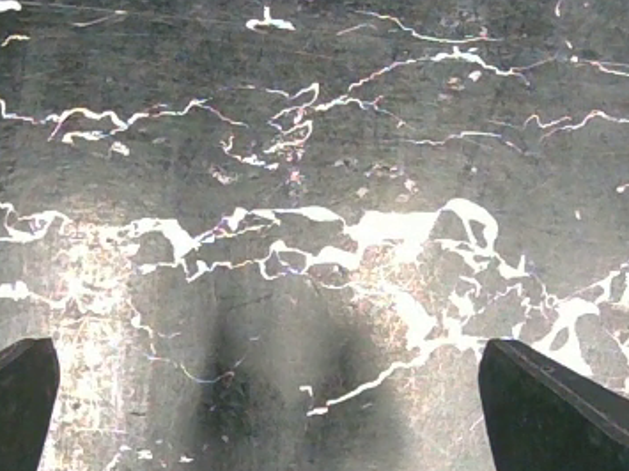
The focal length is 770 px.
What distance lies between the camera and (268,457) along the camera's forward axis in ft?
0.838

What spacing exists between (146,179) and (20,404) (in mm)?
142

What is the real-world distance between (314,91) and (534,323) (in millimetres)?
109

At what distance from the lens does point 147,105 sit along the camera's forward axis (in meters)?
0.263

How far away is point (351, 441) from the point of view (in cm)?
25.8

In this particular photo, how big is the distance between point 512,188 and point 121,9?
14.9 centimetres

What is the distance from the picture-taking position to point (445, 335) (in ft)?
0.861

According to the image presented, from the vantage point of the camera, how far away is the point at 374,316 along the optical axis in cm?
26.2

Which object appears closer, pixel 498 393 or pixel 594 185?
pixel 498 393

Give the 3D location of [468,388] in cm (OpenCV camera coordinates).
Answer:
(5.2, 5.2, 26.2)

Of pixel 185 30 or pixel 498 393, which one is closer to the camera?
pixel 498 393

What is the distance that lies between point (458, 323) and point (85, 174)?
13.6cm

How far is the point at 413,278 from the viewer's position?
0.263 meters

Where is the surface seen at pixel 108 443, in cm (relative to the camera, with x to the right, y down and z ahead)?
(-6.9, 7.0, 25.3)

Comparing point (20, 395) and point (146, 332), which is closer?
point (20, 395)

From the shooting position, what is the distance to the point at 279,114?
265 millimetres

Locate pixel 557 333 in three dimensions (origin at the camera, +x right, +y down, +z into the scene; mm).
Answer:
(82, 34, 265)

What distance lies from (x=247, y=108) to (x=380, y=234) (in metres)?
0.063

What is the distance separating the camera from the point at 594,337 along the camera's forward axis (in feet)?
0.871

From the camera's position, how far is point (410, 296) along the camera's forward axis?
263 mm
